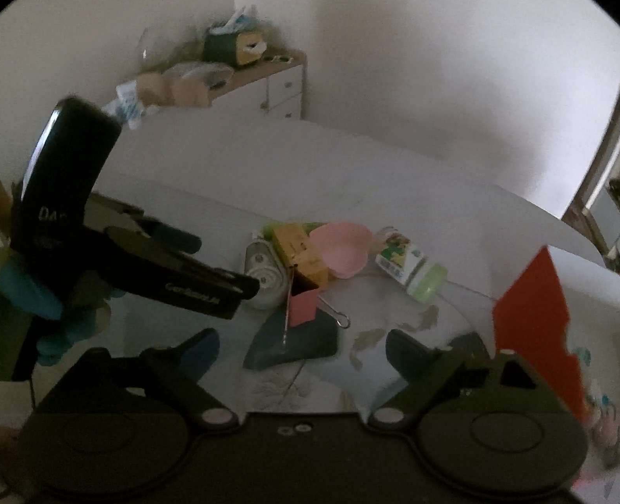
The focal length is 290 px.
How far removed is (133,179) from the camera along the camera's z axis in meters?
0.416

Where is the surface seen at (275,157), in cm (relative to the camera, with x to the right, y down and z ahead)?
(-5.6, -15.7, 46.3)

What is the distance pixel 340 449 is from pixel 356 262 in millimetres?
252

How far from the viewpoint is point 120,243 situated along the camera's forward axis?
0.400 ft

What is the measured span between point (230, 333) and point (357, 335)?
119 mm

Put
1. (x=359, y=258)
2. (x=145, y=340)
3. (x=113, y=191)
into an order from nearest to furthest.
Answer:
(x=145, y=340) → (x=359, y=258) → (x=113, y=191)

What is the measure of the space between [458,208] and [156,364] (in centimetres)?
44.3

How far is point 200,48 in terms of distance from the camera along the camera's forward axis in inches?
30.34

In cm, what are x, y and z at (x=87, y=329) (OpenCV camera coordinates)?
(-13.5, 4.5, 13.4)

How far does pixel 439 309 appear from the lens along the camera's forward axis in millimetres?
283

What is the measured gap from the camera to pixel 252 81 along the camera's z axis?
0.768 meters

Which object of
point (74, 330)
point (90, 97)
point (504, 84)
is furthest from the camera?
point (504, 84)

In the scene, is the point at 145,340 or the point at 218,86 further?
the point at 218,86

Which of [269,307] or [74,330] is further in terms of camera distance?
[269,307]

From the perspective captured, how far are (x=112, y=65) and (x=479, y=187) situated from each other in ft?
3.160

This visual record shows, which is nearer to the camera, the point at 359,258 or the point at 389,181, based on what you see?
the point at 359,258

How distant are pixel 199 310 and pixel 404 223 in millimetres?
296

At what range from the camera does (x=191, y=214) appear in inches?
14.19

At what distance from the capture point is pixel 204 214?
361 mm

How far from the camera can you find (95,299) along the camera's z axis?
13.8cm

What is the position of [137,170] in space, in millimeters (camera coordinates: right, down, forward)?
(-306, -150, 438)

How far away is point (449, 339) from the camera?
26.0cm

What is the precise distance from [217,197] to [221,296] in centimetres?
26.2
